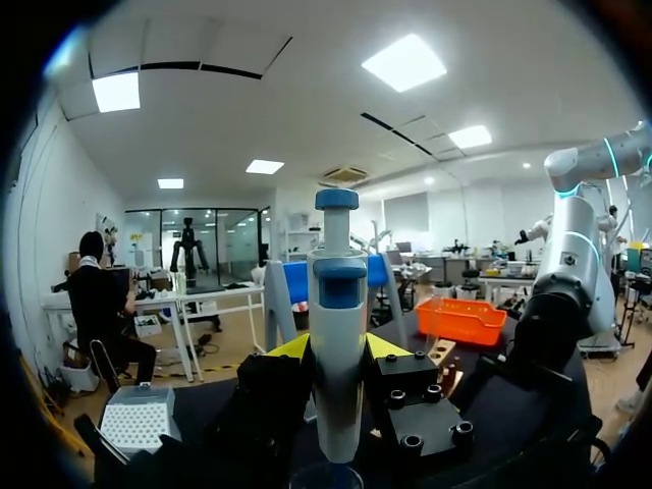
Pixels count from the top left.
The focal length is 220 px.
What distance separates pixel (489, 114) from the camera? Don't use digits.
one hundred seventy-four centimetres
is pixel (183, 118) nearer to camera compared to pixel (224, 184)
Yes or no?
yes
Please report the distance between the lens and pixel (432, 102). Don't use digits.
one hundred eighty centimetres
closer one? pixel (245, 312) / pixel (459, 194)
pixel (245, 312)
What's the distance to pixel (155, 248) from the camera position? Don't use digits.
four hundred three centimetres
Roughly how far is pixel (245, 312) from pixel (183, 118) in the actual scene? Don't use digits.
three hundred twenty-three centimetres
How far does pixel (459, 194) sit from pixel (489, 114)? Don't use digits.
three hundred eleven centimetres
